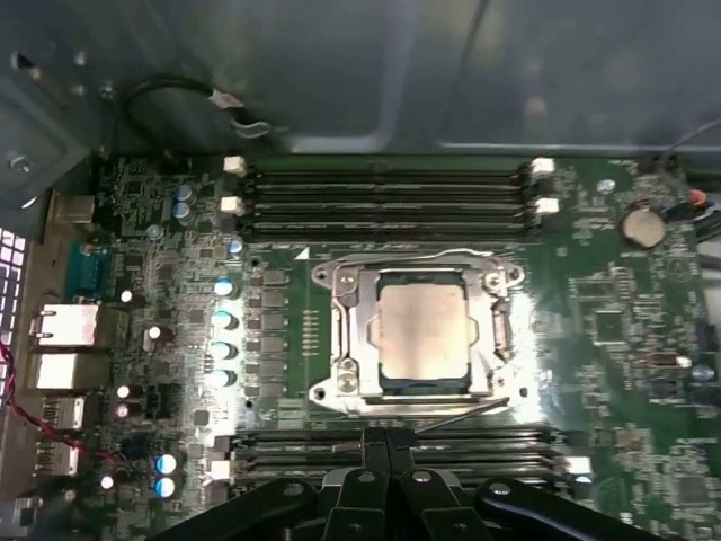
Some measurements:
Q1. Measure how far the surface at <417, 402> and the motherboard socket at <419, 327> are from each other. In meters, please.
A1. 0.035

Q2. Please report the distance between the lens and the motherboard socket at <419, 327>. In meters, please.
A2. 0.207

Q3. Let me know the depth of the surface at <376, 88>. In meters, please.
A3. 0.185

